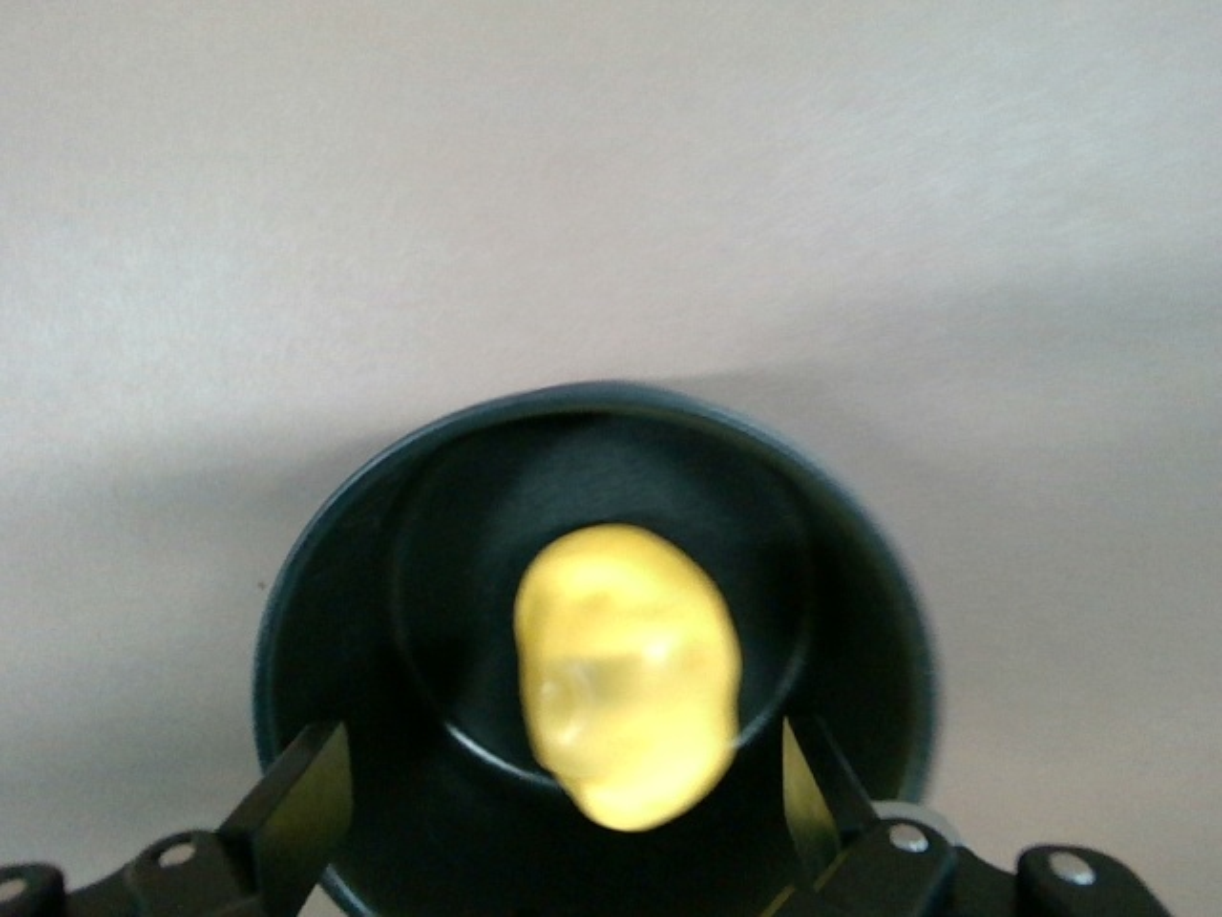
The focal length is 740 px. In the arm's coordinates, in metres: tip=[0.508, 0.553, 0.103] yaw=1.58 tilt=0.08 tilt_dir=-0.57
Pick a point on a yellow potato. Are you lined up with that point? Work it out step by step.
Yellow potato: pixel (627, 669)
Where the gripper would land: (582, 643)
Error right in the image ~ 0.013 m
Error up in the image ~ -0.006 m
Image right, in the arm's axes = (cos(yaw), sin(yaw)) = (cos(1.58), sin(1.58)) = (-0.009, 1.000)
Image up, in the arm's axes = (-sin(yaw), cos(yaw)) = (-1.000, -0.009)
Move = error right * image right + error up * image up = 0.013 * (-0.009, 1.000) + (-0.006) * (-1.000, -0.009) = (0.006, 0.013) m
Goal = tip + move = (0.508, 0.553) + (0.006, 0.013) = (0.514, 0.566) m
Distance to move = sqrt(0.006**2 + 0.013**2) = 0.014 m
Lined up (within 0.02 m)? 0.014 < 0.02, so yes
